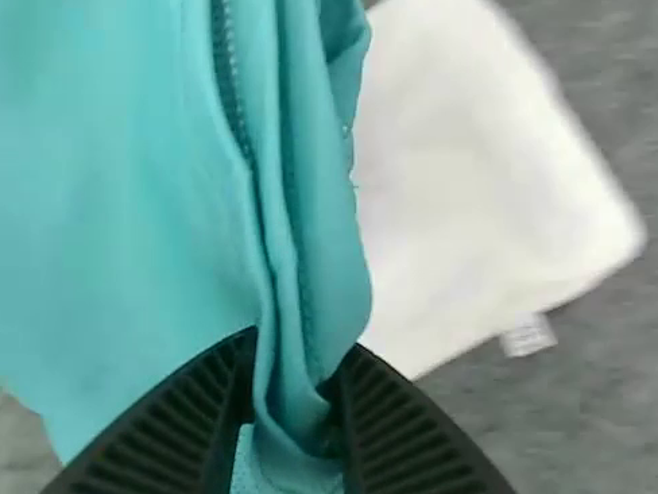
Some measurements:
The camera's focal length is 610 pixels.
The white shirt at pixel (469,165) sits 248mm from the camera.
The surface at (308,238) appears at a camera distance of 112mm.
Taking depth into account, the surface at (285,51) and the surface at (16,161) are 132mm apart.
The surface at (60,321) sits 198mm from the camera.
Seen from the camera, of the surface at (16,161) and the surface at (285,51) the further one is the surface at (16,161).
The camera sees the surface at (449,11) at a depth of 254mm.
